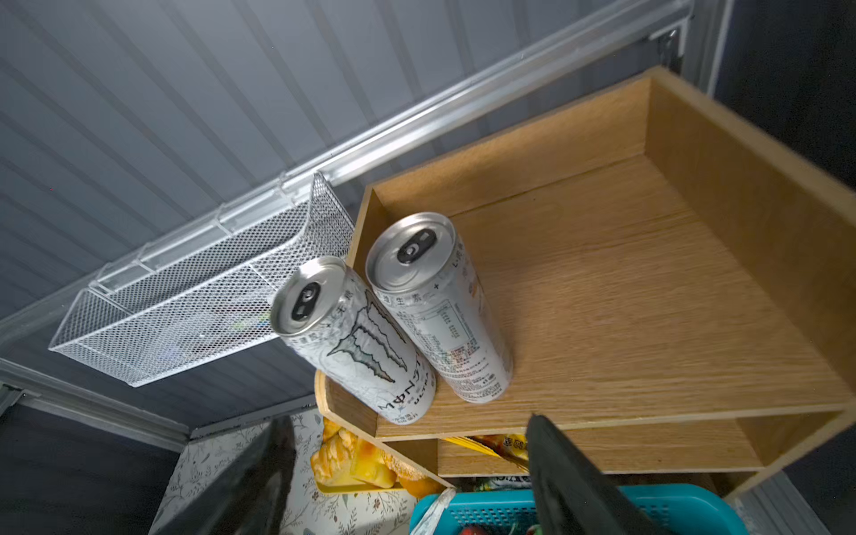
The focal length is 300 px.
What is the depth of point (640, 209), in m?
0.28
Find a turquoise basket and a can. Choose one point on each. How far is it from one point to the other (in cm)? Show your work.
Turquoise basket: at (688, 509), depth ≈ 31.7 cm
Can: at (331, 320), depth ≈ 16.4 cm
Gap in the image plane ≈ 39.9 cm
Depth gap = 31.7 - 16.4 = 15.3 cm
Distance = √(gap in the image plane² + depth gap²) = √(39.9² + 15.3²) = 42.7 cm
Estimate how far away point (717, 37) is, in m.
0.26
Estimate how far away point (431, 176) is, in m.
0.36
